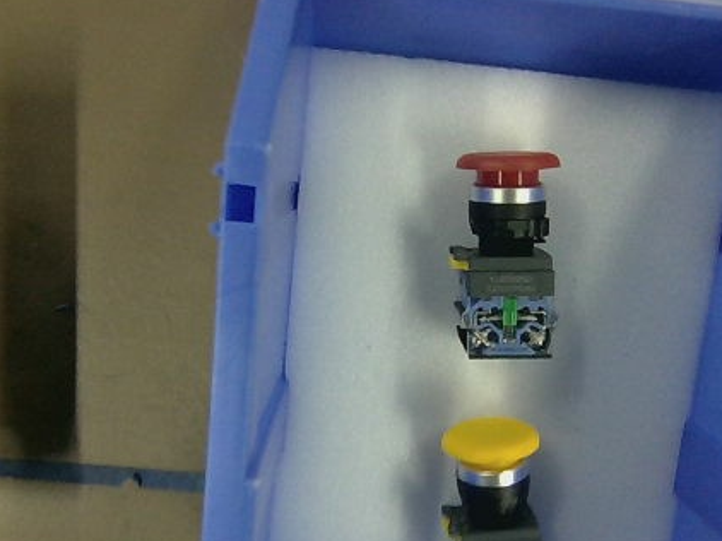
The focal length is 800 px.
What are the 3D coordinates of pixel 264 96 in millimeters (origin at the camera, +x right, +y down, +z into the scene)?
(-27, -49, 228)

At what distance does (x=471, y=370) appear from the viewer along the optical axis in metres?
0.335

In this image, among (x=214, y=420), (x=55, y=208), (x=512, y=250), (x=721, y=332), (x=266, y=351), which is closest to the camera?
(x=214, y=420)

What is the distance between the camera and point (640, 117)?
12.70 inches

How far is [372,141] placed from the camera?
1.059 feet

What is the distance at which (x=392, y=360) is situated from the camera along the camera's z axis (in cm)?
33.3

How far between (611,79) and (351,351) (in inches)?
5.96

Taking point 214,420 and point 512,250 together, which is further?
point 512,250

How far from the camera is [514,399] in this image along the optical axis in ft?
1.102

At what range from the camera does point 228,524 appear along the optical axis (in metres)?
0.230

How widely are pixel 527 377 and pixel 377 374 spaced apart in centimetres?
6.4

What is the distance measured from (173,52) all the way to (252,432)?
187 millimetres

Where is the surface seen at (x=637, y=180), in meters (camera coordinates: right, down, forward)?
(0.112, -0.036, 0.325)

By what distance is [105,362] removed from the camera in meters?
0.364

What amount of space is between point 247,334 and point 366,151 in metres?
0.125

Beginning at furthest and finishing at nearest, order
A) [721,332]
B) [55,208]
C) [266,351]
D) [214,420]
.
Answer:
[55,208] > [721,332] > [266,351] > [214,420]

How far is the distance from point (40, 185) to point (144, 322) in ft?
0.248

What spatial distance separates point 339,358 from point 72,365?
12.8 centimetres

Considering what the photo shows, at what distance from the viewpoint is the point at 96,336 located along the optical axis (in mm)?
363

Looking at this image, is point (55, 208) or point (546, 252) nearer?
point (546, 252)

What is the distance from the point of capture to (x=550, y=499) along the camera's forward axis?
0.341 m

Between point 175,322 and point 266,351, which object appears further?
point 175,322

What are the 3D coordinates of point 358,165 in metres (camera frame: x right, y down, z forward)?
(-0.001, -0.042, 0.324)
